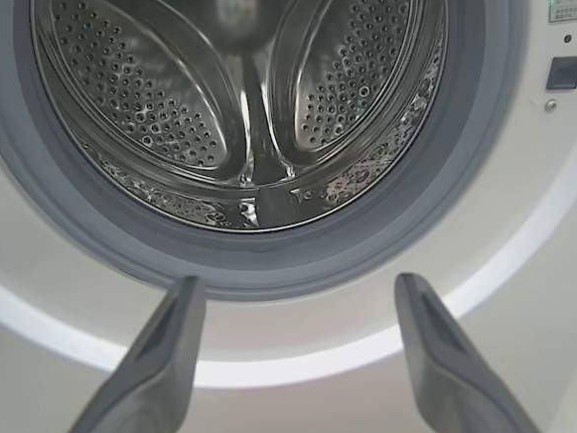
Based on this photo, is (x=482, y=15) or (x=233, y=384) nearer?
(x=482, y=15)

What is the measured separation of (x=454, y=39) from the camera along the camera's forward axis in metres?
0.295

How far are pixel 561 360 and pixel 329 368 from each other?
20.7 cm

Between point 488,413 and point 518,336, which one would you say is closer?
point 488,413

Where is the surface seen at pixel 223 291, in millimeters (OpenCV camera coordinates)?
(-45, 55, 351)

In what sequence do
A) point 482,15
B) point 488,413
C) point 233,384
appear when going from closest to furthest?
point 488,413 < point 482,15 < point 233,384

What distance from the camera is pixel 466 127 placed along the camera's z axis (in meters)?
0.306

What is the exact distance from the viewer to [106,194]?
32.8cm

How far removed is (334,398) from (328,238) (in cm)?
13.7

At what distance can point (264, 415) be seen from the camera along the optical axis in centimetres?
39.6

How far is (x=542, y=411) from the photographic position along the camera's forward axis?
0.459 metres

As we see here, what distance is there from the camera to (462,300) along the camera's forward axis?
371 millimetres

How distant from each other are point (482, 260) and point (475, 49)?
0.519 feet

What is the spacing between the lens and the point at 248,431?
0.405 m

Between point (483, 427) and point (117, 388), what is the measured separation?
5.4 cm

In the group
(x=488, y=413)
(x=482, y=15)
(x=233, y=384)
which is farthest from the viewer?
(x=233, y=384)

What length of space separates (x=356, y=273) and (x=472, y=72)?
0.508 ft

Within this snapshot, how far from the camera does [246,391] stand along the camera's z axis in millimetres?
379

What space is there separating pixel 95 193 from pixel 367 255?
0.188 metres

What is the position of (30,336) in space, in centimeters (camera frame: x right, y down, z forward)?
(-17.1, 8.0, 32.5)

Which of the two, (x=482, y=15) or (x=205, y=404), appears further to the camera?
(x=205, y=404)

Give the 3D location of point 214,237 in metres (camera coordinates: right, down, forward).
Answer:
(-0.055, 0.018, 0.369)

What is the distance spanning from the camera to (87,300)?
0.339 meters
